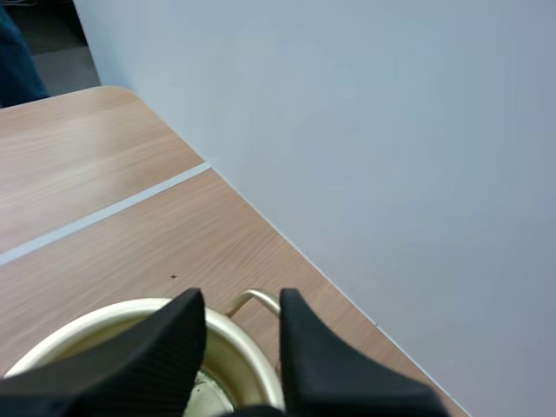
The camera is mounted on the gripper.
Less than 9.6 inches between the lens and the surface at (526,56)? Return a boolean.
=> True
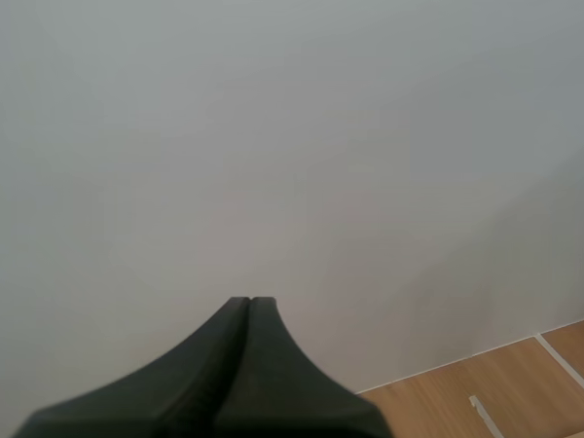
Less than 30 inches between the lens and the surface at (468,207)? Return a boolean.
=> True
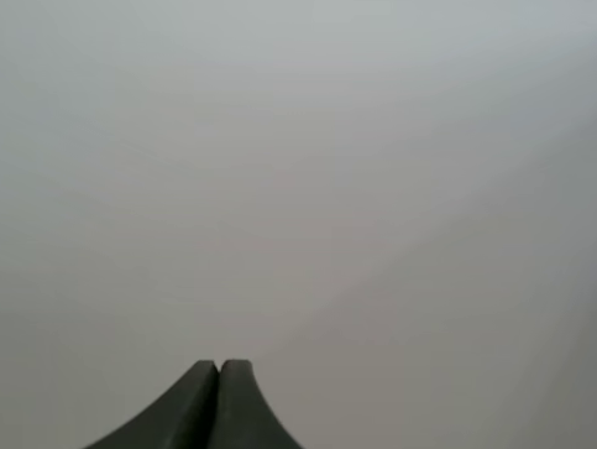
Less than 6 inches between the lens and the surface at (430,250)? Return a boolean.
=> False
